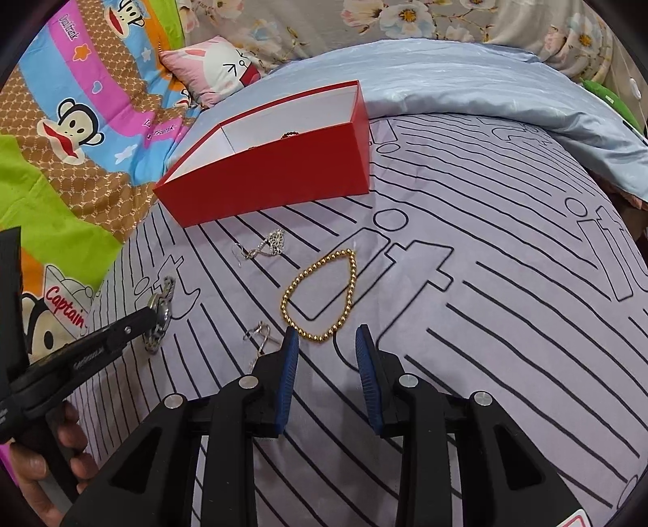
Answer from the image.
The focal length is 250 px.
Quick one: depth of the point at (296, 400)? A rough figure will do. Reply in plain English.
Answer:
Roughly 0.12 m.
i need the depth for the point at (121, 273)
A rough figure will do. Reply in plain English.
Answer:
0.27 m, roughly.
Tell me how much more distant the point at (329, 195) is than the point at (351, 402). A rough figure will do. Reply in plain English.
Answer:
I'd say 0.10 m.
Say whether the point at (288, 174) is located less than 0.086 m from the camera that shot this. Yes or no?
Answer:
No
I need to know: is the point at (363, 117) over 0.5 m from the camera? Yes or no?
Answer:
No
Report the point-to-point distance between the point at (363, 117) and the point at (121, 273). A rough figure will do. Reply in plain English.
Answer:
About 0.37 m apart.
